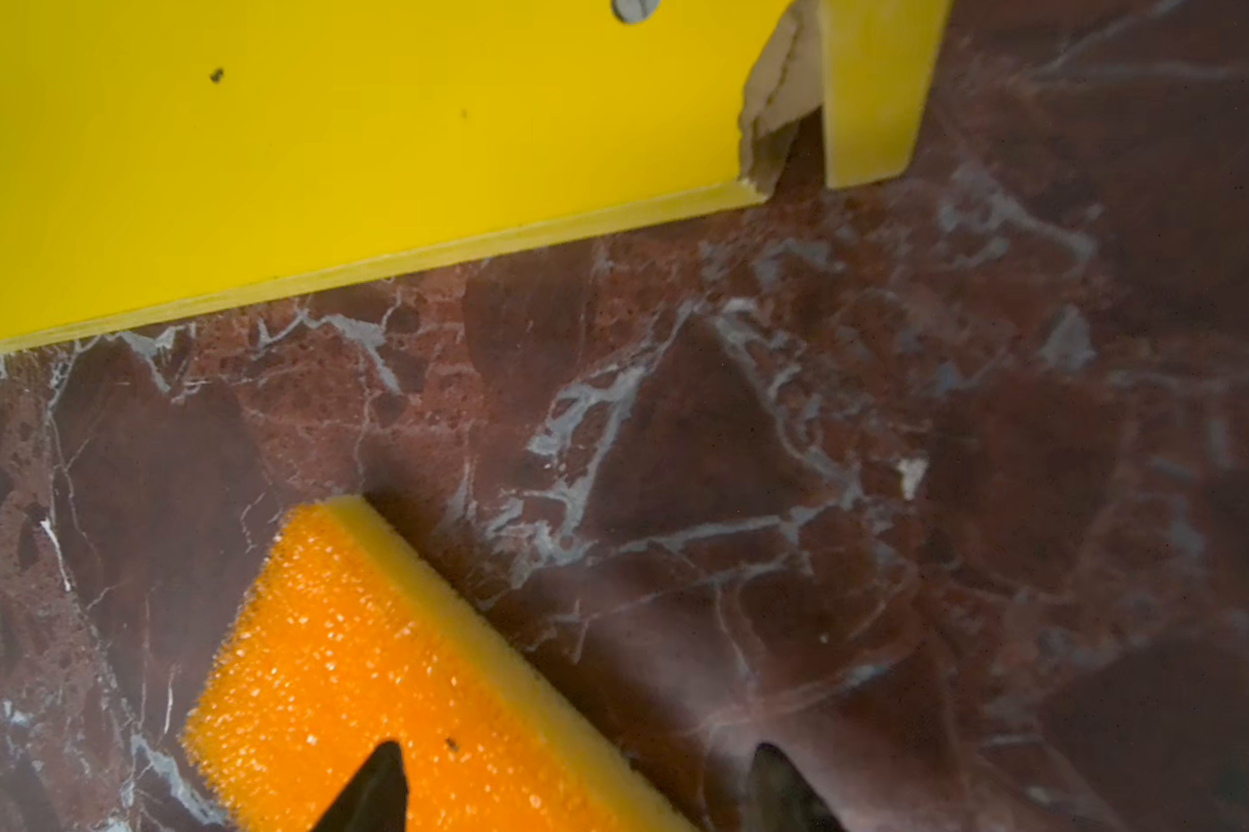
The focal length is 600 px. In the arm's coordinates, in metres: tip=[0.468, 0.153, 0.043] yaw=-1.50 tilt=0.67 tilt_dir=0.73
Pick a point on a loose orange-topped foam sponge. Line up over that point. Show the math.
Loose orange-topped foam sponge: at (437, 719)
Where the gripper would land: (629, 695)
Gap right in the image ~ -0.032 m
Gap up in the image ~ -0.002 m
Image right, in the arm's axes = (cos(yaw), sin(yaw)) = (cos(-1.50), sin(-1.50)) = (0.071, -0.997)
Image up, in the arm's axes = (-sin(yaw), cos(yaw)) = (0.997, 0.071)
Move = gap right * image right + gap up * image up = -0.032 * (0.071, -0.997) + (-0.002) * (0.997, 0.071) = (-0.004, 0.032) m
New position = tip + move = (0.468, 0.153) + (-0.004, 0.032) = (0.464, 0.185) m
Distance to move = sqrt((-0.004)**2 + 0.032**2) = 0.032 m
Lined up before moving (within 0.02 m)? 0.032 >= 0.02, so no
